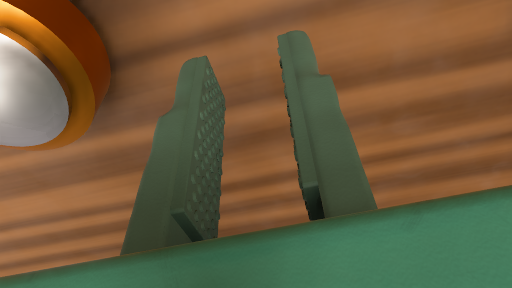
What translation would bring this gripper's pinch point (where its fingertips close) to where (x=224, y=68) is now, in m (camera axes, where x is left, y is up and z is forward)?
(0.021, 0.019, 0.117)

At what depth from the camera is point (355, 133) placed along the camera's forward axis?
0.308 m

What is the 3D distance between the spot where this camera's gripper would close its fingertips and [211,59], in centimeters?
11.8

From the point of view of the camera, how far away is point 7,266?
1.491 feet

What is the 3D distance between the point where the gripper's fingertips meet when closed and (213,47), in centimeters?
11.3

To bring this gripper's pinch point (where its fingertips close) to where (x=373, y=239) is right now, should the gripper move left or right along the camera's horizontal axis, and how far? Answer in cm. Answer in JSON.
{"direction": "right", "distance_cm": 1.9}

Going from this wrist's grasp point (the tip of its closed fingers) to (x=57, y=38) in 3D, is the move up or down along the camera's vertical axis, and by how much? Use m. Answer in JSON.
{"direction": "up", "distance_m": 0.021}

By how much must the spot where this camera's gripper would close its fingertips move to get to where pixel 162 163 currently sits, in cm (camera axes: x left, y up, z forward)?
(2.1, -4.3, -5.4)

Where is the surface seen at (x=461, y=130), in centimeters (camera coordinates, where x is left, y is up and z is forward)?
(-18.8, 1.2, 30.9)

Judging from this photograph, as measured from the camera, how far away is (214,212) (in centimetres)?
9.5

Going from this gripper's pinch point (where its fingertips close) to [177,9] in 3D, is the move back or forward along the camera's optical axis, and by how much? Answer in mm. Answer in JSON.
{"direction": "forward", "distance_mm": 85}

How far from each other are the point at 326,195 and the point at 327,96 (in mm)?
32

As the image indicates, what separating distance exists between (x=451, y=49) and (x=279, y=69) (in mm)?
129

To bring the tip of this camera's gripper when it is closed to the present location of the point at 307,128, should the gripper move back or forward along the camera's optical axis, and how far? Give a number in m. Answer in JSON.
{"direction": "back", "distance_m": 0.059}

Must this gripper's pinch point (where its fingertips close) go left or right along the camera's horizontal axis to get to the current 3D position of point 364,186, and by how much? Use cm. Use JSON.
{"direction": "right", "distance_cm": 2.4}

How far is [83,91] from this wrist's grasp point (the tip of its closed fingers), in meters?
0.127

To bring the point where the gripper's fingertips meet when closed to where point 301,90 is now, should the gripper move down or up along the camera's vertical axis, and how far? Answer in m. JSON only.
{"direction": "down", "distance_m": 0.024}

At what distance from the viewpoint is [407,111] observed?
292 mm

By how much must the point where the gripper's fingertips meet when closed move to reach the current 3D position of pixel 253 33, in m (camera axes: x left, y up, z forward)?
(-0.001, 0.040, 0.098)
